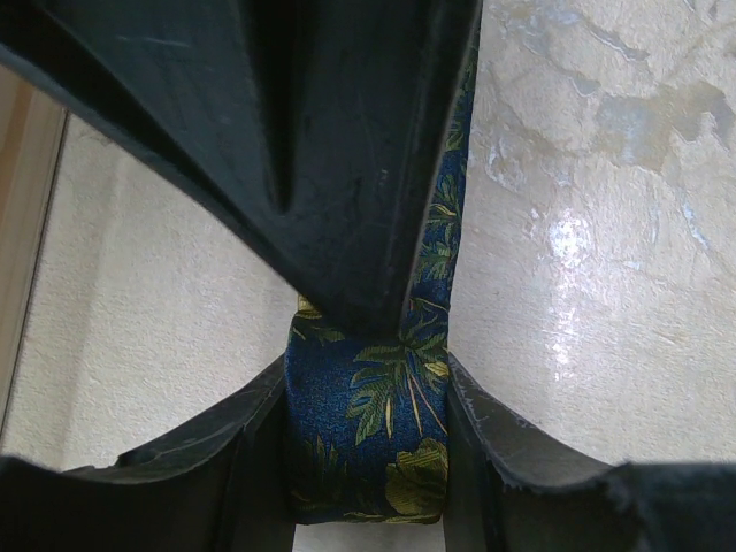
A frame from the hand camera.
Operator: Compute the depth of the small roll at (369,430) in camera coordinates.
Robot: around 107 mm
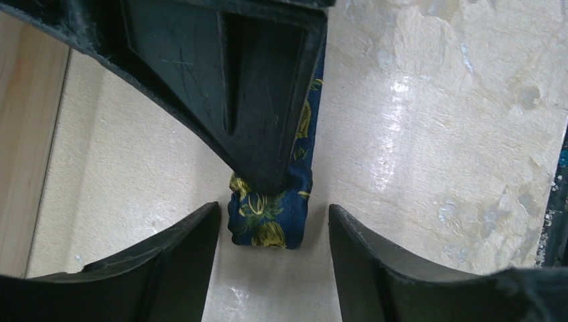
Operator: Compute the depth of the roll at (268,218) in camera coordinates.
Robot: around 132 mm
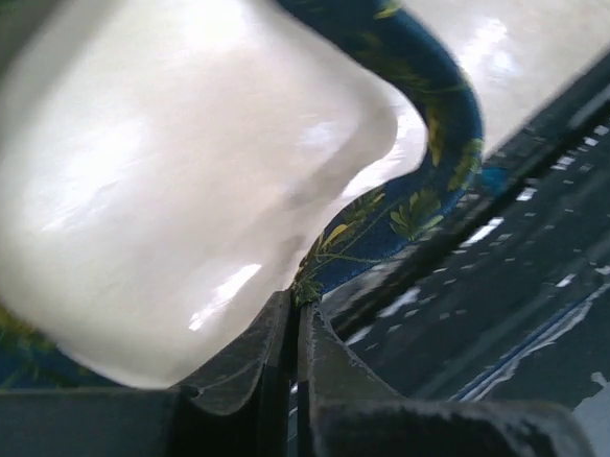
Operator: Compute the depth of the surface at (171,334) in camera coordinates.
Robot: around 189 mm
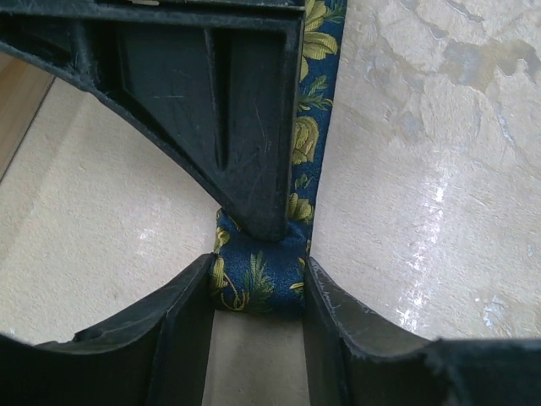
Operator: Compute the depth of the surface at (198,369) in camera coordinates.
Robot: around 108 mm
